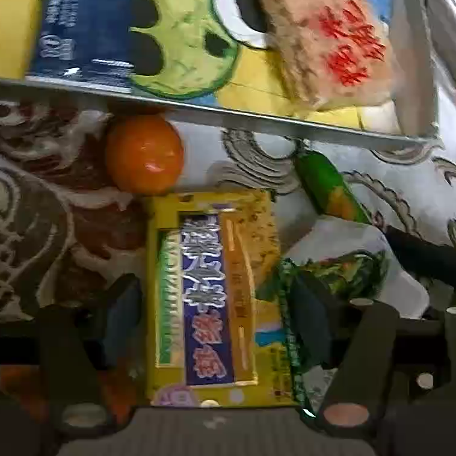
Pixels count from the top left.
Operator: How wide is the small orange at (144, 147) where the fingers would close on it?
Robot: 0.032 meters
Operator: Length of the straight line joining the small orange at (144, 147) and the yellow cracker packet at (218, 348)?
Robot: 0.083 meters
